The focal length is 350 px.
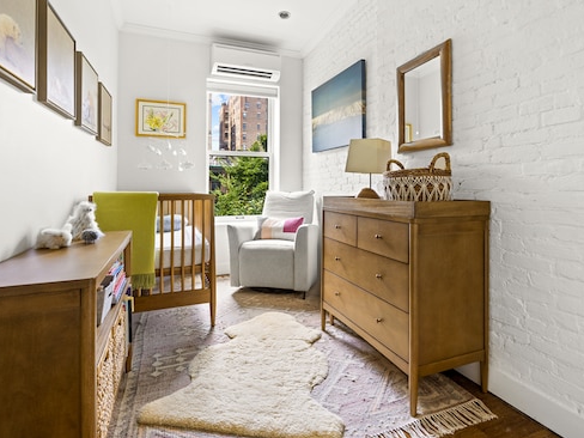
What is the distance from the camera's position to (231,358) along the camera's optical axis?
2.07 m

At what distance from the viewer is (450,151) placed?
1.97 meters

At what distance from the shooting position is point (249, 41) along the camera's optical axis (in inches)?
158

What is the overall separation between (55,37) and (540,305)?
250 cm

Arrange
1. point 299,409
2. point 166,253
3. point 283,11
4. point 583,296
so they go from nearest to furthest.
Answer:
point 583,296, point 299,409, point 166,253, point 283,11

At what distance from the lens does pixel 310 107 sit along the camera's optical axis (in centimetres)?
410

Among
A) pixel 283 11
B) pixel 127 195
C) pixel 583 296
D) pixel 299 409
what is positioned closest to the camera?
pixel 583 296

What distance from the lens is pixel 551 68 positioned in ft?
4.58

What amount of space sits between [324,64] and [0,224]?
3.37 metres

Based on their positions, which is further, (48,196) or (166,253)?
(166,253)

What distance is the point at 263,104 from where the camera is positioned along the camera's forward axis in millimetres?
4412

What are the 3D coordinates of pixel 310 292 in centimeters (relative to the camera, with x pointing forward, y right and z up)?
(336, 18, -70)

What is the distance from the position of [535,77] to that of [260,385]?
6.31ft

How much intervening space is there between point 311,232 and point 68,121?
201 cm

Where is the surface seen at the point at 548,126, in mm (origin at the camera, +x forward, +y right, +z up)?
(1424, 1083, 392)

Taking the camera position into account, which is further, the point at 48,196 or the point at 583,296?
the point at 48,196

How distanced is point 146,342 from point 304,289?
1.38m

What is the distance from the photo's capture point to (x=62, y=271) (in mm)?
1041

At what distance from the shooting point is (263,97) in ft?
14.1

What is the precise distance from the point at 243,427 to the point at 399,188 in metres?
1.29

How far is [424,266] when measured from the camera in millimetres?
1563

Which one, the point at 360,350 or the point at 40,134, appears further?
the point at 360,350

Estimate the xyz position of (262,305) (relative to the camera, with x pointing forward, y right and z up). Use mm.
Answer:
(3005, -246, -738)
